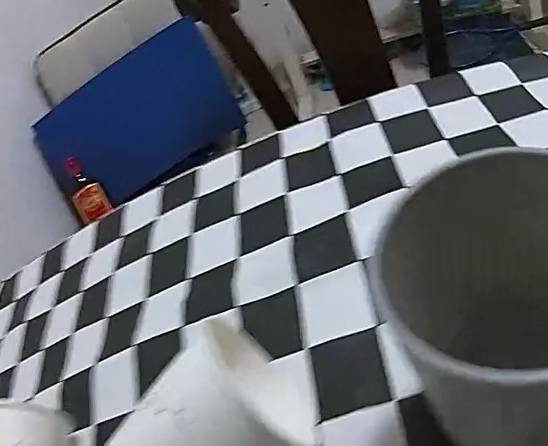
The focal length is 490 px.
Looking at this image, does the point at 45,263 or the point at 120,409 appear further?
the point at 45,263

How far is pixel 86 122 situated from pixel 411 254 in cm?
100.7

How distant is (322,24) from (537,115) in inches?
21.87

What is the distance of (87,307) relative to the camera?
364 millimetres

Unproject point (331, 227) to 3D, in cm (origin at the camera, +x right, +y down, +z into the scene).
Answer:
(3.5, 0.3, 29.8)

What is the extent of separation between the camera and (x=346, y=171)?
329 millimetres

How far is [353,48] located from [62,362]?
671 millimetres

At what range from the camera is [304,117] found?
6.060 feet

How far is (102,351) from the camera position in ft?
1.046

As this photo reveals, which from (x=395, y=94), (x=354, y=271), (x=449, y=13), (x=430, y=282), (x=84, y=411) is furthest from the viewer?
(x=449, y=13)

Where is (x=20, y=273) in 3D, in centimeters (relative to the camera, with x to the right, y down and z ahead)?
(-27.6, 3.6, 47.1)

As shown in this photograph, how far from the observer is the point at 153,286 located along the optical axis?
0.338m

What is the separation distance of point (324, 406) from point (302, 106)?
176.7 centimetres

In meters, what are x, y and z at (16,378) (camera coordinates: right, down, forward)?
(-0.227, 0.112, 0.357)

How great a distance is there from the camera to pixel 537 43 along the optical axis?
161.0 centimetres

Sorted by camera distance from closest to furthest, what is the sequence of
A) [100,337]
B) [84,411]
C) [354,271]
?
[354,271] < [84,411] < [100,337]

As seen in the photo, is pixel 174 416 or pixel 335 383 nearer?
pixel 174 416

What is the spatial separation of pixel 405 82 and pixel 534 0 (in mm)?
634

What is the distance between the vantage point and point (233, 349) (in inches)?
8.17

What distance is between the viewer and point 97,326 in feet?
1.118

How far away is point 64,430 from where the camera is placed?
0.256 m

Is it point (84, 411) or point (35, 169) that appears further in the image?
point (35, 169)

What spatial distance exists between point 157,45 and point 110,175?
29.3 centimetres
